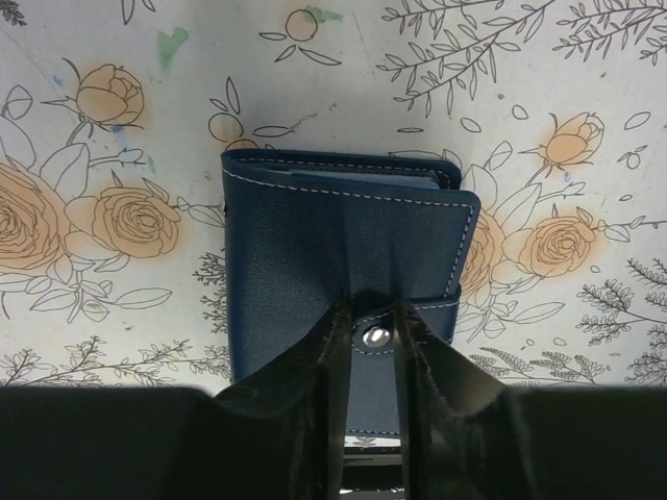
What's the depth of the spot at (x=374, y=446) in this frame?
0.217 m.
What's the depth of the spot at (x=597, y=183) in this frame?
0.146 m.
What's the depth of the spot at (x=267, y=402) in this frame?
0.071 m.
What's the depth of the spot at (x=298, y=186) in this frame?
0.124 m.
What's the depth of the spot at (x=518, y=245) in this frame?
0.158 m.
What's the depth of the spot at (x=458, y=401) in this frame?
0.068 m.
